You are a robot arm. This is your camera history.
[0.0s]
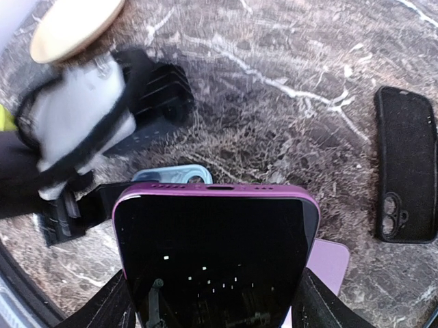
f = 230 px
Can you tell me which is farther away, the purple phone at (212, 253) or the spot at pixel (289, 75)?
The spot at pixel (289, 75)
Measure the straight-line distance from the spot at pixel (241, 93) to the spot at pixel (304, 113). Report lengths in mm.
63 millimetres
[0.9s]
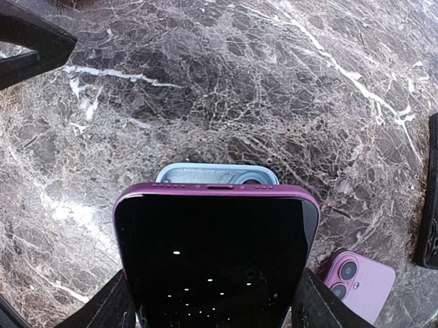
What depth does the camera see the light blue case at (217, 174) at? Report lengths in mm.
147 millimetres
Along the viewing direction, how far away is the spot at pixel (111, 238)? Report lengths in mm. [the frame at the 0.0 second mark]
211 millimetres
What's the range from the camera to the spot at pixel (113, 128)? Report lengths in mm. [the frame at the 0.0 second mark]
85 millimetres
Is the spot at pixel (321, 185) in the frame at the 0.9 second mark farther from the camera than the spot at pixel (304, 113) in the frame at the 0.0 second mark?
No
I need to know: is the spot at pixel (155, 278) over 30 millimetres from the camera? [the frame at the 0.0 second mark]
Yes
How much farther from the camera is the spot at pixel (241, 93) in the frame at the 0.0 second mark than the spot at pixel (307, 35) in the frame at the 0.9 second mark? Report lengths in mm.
51 millimetres
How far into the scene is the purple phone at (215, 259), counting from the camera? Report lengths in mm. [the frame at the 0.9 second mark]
77 millimetres
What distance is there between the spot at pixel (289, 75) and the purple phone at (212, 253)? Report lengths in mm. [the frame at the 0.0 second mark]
197 millimetres
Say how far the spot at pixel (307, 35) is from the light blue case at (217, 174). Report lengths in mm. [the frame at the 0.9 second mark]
141 millimetres
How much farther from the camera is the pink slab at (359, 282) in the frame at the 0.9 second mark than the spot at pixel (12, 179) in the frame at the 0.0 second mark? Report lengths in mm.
43 millimetres
